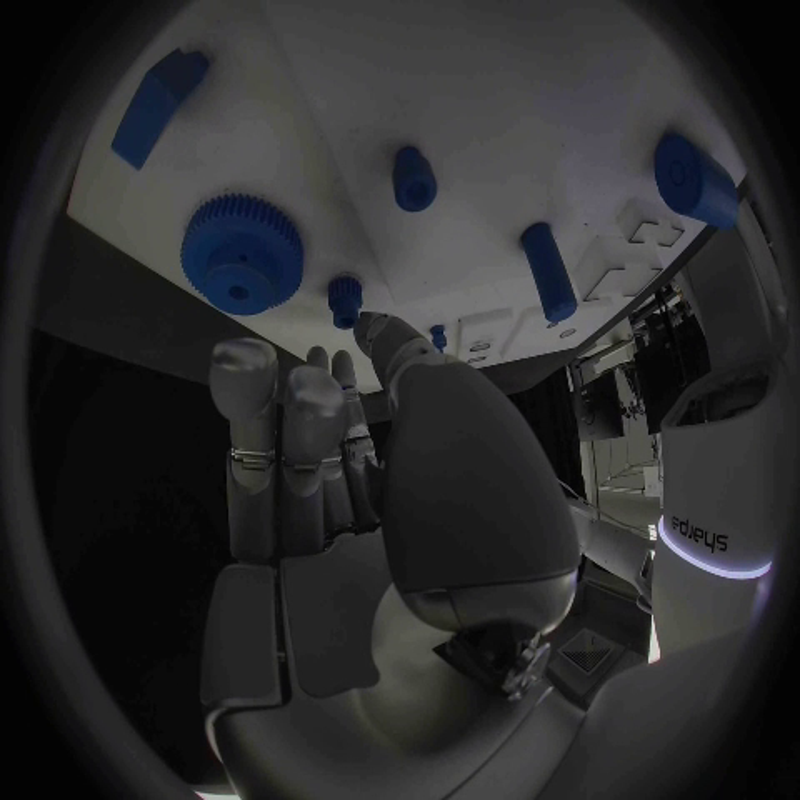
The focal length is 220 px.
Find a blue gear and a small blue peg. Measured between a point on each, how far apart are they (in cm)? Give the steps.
Blue gear: at (240, 254), depth ~ 7.2 cm
Small blue peg: at (345, 300), depth ~ 12.3 cm
Gap in the image plane ~ 3.6 cm
Depth gap = 12.3 - 7.2 = 5.1 cm
Distance = sqrt(gap in the image plane**2 + depth gap**2) = sqrt(3.6**2 + 5.1**2) = 6.2 cm
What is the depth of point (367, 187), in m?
0.066
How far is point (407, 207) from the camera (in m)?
0.060
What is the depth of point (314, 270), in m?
0.115
